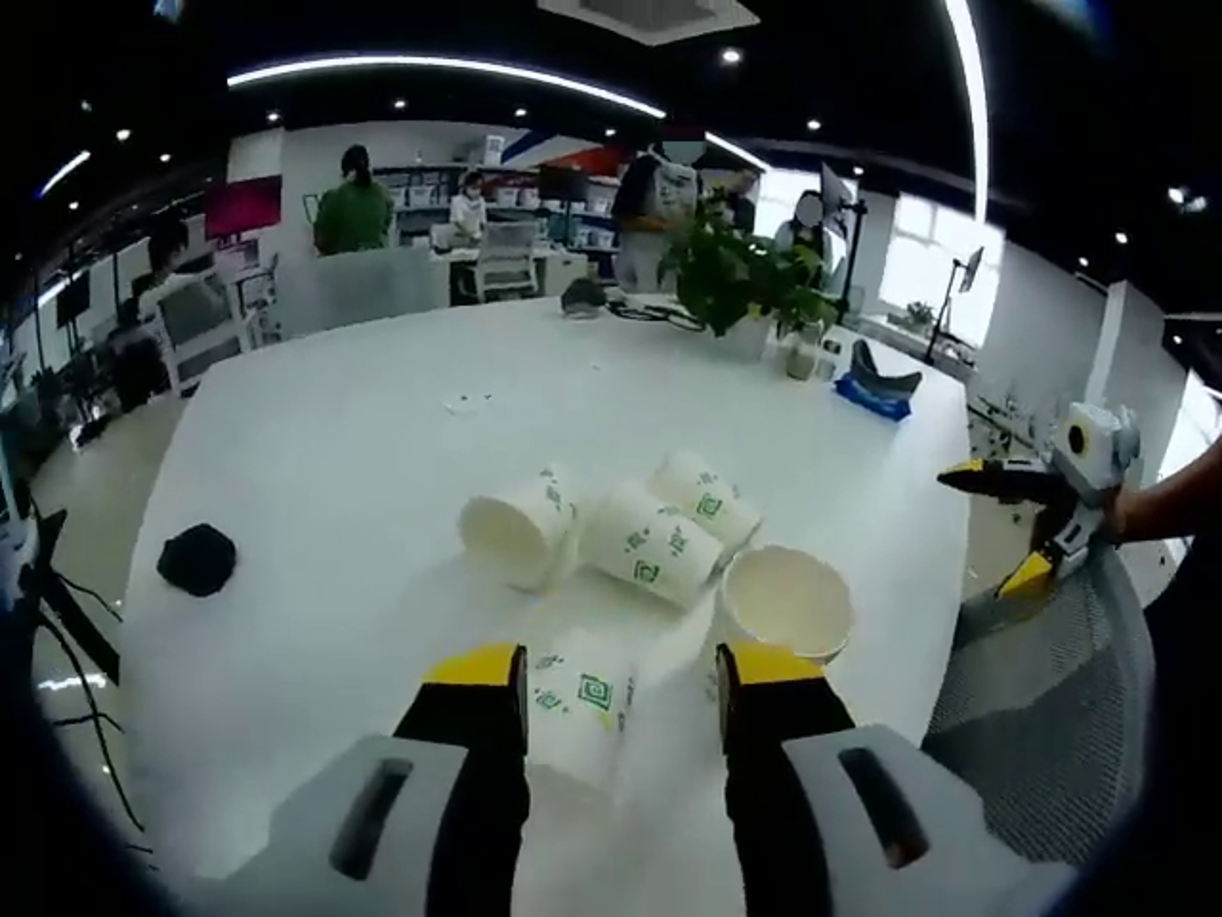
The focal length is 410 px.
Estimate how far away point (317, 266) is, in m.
0.712
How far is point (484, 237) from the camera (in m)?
2.477
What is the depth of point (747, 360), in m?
0.837
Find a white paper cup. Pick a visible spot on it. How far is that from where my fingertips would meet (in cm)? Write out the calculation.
Where the fingertips would meet: at (612, 613), depth: about 12.4 cm
White paper cup: at (510, 533), depth: about 25.0 cm
Ahead = object depth - fingertip depth = 25.0 - 12.4 = 12.6 cm
Right of the fingertips: about -6.8 cm
Down from the fingertips: about -0.1 cm
Straight-line distance = sqrt(ahead^2 + right^2 + down^2) = sqrt(12.6^2 + (-6.8)^2 + (-0.1)^2) = 14.3 cm
